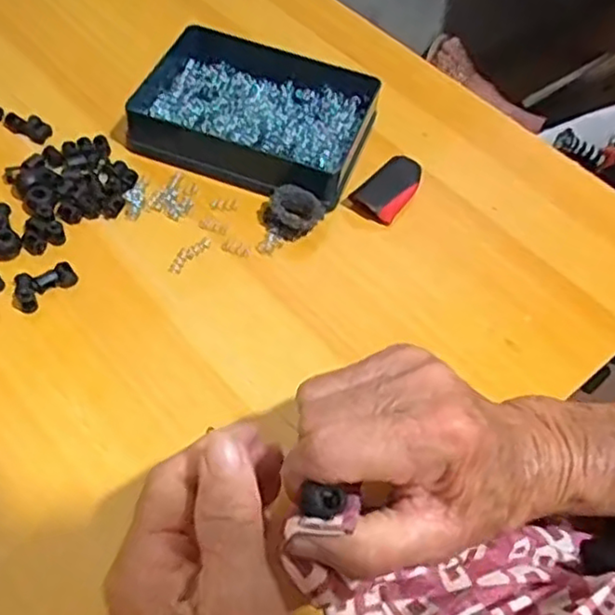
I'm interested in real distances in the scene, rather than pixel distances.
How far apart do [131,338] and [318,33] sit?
1.077 ft

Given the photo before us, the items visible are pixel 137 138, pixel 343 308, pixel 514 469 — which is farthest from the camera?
pixel 137 138

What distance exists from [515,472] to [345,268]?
18.6 centimetres

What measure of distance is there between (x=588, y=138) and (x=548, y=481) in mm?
774

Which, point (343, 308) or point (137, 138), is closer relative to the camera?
point (343, 308)

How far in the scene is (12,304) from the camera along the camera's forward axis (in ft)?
1.18

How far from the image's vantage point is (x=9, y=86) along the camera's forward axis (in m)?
0.47

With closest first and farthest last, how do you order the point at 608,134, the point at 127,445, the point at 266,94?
the point at 127,445, the point at 266,94, the point at 608,134

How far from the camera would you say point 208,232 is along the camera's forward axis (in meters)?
0.41

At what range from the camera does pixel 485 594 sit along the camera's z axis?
0.919 feet

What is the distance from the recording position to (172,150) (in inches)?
17.09

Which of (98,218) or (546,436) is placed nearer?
(546,436)

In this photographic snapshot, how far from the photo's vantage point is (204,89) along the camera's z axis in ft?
1.58

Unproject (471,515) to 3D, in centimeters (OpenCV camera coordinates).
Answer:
(6.2, 7.9, 25.3)

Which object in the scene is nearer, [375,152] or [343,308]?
[343,308]

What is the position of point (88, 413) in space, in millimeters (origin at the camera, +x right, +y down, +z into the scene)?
(-111, 54, 329)

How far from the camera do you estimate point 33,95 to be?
46.8 cm

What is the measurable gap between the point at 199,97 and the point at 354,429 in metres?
0.32

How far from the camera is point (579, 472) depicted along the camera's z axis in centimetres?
28.5

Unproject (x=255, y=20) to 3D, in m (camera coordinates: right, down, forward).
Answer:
(-0.044, -0.235, 0.567)

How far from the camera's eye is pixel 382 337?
1.274 ft

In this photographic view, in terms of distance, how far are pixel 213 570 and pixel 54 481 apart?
13.2cm

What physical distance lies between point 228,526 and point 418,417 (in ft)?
0.26
